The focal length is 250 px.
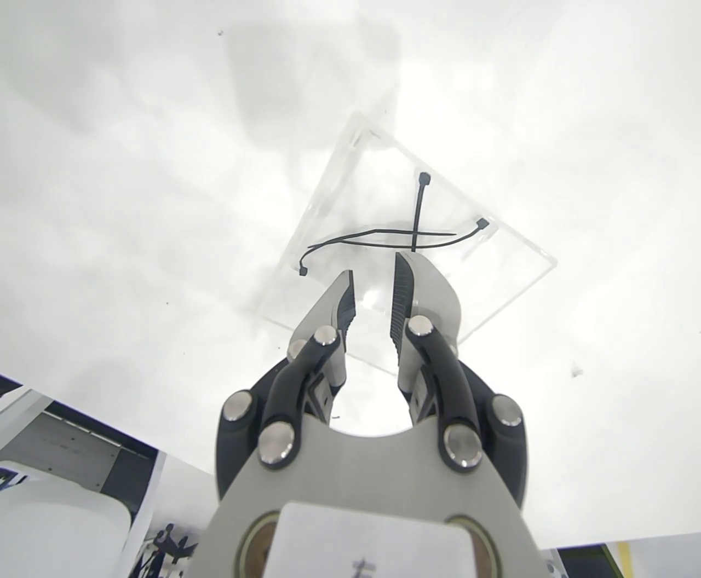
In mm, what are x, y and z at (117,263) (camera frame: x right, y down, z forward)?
(-154, -5, 148)

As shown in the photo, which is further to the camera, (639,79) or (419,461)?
(639,79)

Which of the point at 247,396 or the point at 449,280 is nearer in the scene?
the point at 247,396

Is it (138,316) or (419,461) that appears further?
(138,316)

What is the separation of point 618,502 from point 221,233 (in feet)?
1.750

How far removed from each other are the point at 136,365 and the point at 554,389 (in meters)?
0.340

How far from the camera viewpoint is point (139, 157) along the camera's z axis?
0.387 ft

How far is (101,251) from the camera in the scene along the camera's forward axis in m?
0.144

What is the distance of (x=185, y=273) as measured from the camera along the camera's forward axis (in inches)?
5.96

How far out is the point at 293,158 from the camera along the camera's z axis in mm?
118

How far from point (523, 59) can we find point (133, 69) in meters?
0.160

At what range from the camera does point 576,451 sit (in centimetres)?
24.7

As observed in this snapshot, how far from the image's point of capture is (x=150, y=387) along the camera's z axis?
0.682ft

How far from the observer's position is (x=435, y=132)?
11.1 cm

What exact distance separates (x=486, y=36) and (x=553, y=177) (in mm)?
69

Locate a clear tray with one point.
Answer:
(495,294)

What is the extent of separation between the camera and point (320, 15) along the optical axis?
3.64 inches

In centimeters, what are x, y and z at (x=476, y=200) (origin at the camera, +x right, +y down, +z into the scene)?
(5.5, -3.6, 12.7)
